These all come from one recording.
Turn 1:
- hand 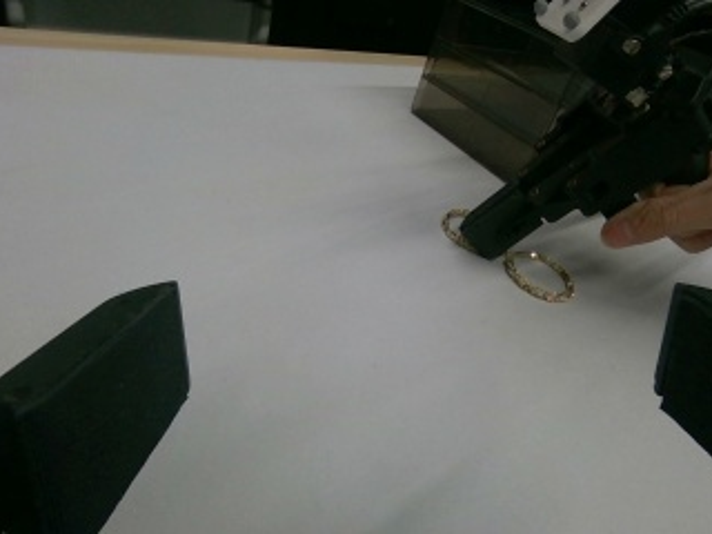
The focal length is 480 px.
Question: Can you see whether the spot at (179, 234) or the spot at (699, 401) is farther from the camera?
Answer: The spot at (179, 234) lies farther out.

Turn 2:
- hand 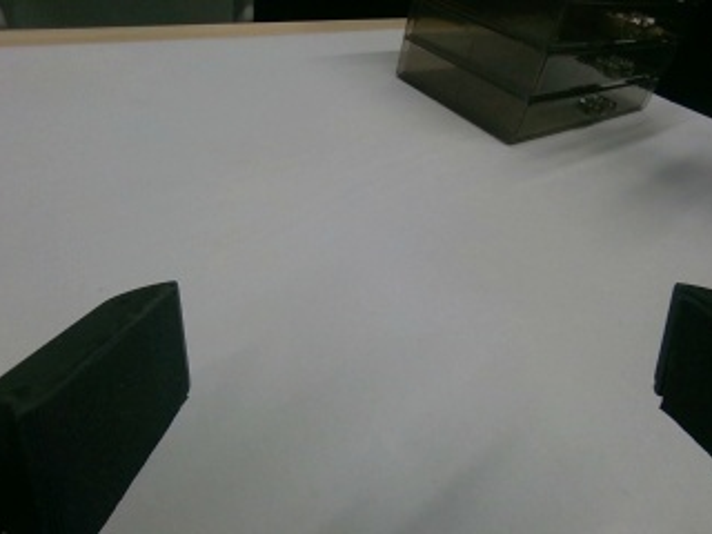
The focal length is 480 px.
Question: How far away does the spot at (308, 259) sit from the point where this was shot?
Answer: Roughly 227 mm.

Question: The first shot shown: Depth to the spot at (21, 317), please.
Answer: It's roughly 178 mm from the lens.

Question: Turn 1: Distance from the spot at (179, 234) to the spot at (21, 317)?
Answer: Somewhere around 74 mm.

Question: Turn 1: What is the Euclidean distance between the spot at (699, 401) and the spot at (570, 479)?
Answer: 124 mm or so.

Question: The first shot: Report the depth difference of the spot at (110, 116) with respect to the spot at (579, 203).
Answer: 57 mm more distance.

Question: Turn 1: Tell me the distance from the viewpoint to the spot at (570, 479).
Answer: 182 mm, roughly.

